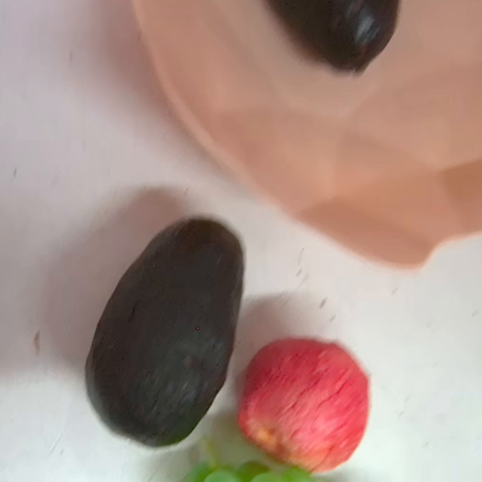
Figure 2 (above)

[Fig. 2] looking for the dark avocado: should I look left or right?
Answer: left
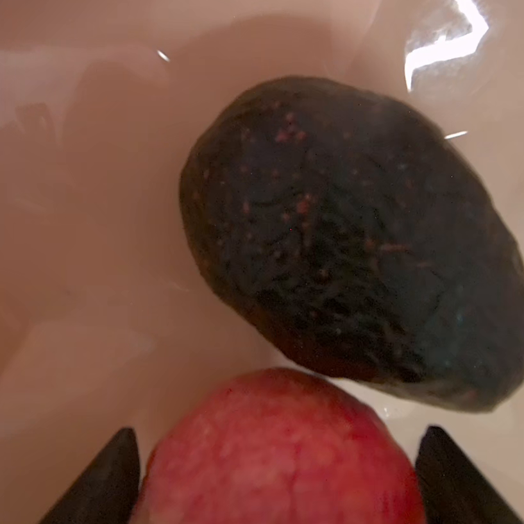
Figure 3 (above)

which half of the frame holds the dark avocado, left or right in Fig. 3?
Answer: right
